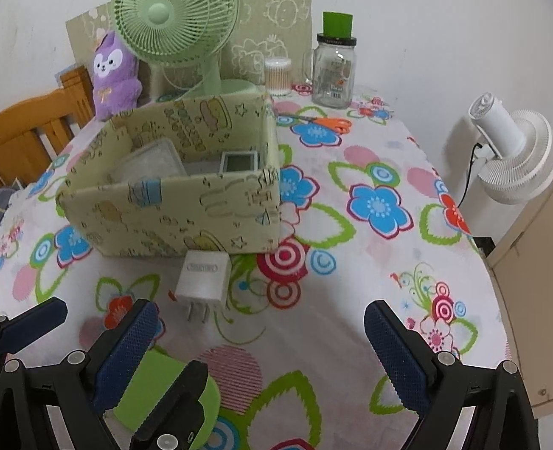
The spot at <472, 173> is at a depth of 53.8 cm.
The scene depth at the spot at <423, 68> is 49.1 cm.
The actual distance between the spot at <322, 407> and the spot at <423, 68> is close to 70.5 cm.
The spot at <315, 423> lies at a distance from the spot at <387, 233> of about 19.6 cm.
Of the spot at <387, 233> and the spot at <315, 423>, the one with the larger depth is the spot at <387, 233>.
